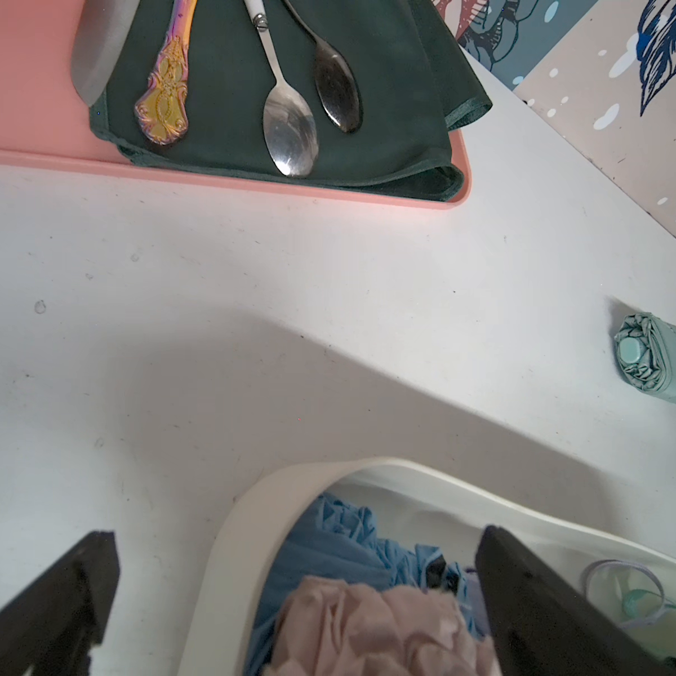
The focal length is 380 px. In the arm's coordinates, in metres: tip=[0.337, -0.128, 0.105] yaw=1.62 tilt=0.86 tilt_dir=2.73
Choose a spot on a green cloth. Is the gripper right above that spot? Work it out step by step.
Green cloth: at (667, 362)
Where the gripper would land: (206, 500)
Gap right in the picture: about 0.385 m
Gap up in the picture: about 0.087 m
Picture right, in the arm's axes = (cos(yaw), sin(yaw)) = (cos(1.62), sin(1.62)) = (-0.049, 0.999)
Picture up, in the arm's axes = (-sin(yaw), cos(yaw)) = (-0.999, -0.049)
Move = gap right * picture right + gap up * picture up = 0.385 * (-0.049, 0.999) + 0.087 * (-0.999, -0.049) = (-0.106, 0.380) m
New position = tip + move = (0.337, -0.128) + (-0.106, 0.380) = (0.231, 0.252) m
Length of the move = sqrt((-0.106)^2 + 0.380^2) = 0.395 m
Lined up (within 0.02 m)? 0.395 >= 0.02, so no
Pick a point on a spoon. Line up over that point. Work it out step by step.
Spoon: at (288, 116)
Where the gripper would land: (206, 500)
Gap right in the picture: about 0.032 m
Gap up in the picture: about 0.202 m
Picture right, in the arm's axes = (cos(yaw), sin(yaw)) = (cos(1.62), sin(1.62)) = (-0.049, 0.999)
Picture up, in the arm's axes = (-sin(yaw), cos(yaw)) = (-0.999, -0.049)
Move = gap right * picture right + gap up * picture up = 0.032 * (-0.049, 0.999) + 0.202 * (-0.999, -0.049) = (-0.203, 0.022) m
New position = tip + move = (0.337, -0.128) + (-0.203, 0.022) = (0.134, -0.106) m
Length of the move = sqrt((-0.203)^2 + 0.022^2) = 0.204 m
Already lined up (within 0.02 m)? 0.204 >= 0.02, so no
